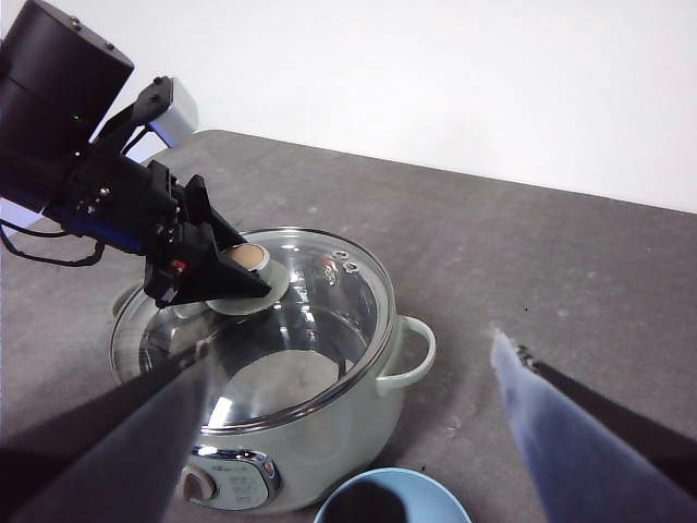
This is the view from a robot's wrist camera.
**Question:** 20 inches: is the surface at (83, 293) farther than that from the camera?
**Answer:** yes

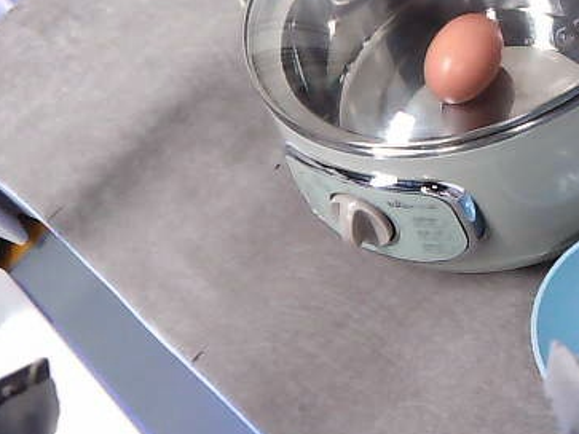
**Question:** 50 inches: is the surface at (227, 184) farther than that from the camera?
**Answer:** no

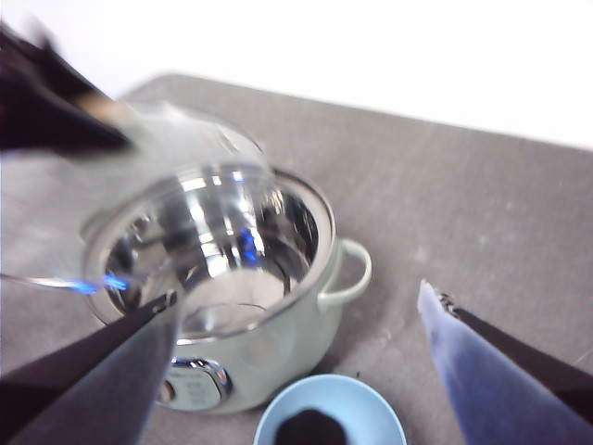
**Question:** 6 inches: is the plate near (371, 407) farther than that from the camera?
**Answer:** yes

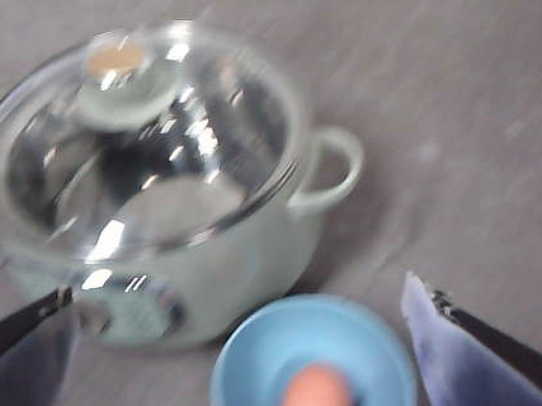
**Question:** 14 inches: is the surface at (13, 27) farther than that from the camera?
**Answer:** yes

